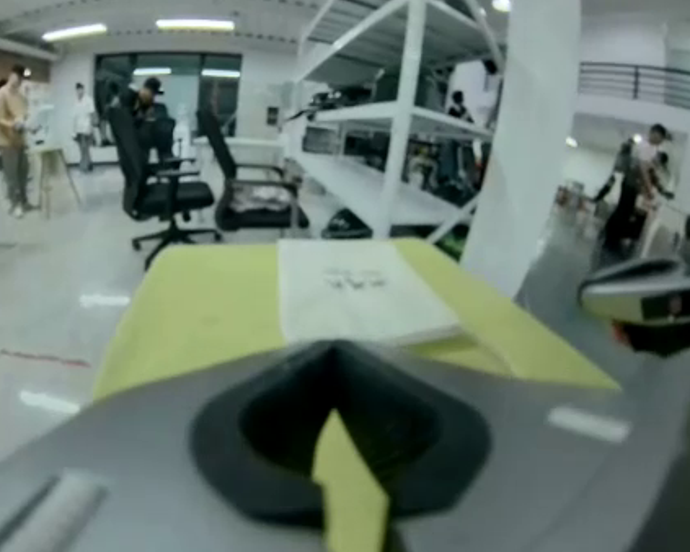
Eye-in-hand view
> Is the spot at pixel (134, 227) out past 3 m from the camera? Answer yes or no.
no
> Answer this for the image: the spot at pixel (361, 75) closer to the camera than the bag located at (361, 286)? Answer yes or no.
no
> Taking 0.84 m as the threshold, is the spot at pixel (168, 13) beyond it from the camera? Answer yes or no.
yes
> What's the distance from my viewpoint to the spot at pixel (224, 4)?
approximately 1.88 m
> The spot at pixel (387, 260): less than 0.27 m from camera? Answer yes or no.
no
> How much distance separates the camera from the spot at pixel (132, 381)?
approximately 0.20 m
